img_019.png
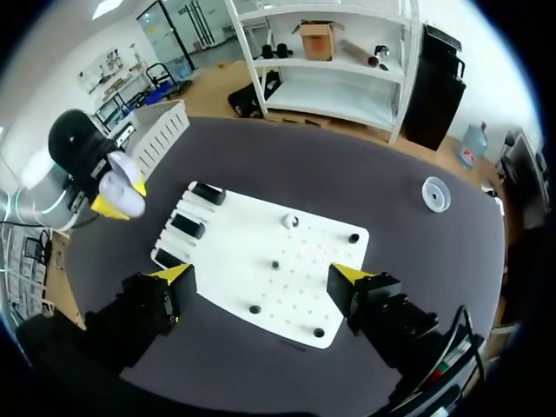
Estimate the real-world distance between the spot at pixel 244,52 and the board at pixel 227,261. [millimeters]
Roughly 1432 millimeters in a straight line.
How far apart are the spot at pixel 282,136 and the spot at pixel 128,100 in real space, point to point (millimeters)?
~4326 millimeters
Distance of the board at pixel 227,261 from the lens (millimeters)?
Somewhere near 231 millimeters.
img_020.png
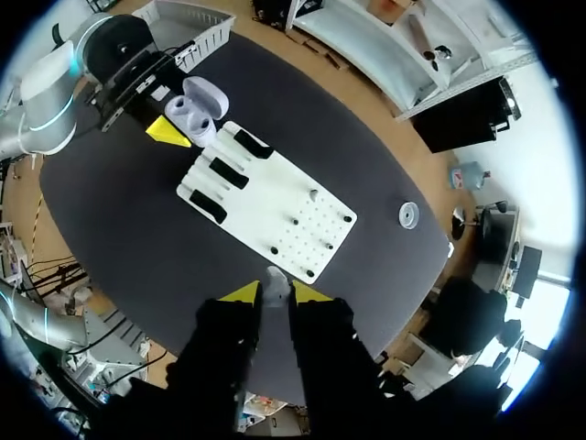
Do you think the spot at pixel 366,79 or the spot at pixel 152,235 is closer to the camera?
Looks like the spot at pixel 152,235.
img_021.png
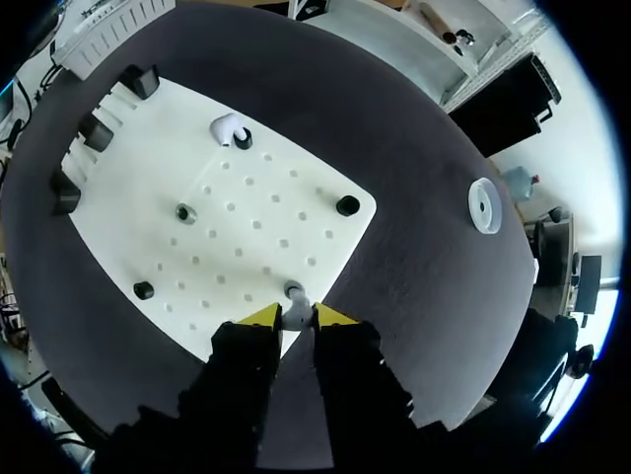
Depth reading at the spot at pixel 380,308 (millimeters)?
Roughly 139 millimeters.
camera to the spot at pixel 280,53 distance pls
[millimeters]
I'd estimate 150 millimeters.
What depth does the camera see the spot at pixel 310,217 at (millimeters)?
Roughly 132 millimeters.
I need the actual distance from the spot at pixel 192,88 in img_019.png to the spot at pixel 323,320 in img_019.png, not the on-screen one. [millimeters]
Roughly 3438 millimeters in a straight line.
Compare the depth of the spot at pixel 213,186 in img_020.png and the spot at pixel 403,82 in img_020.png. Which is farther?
the spot at pixel 403,82 in img_020.png
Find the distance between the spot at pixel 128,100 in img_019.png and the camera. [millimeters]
I'd say 2627 millimeters.
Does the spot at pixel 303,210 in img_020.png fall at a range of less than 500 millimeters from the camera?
Yes.
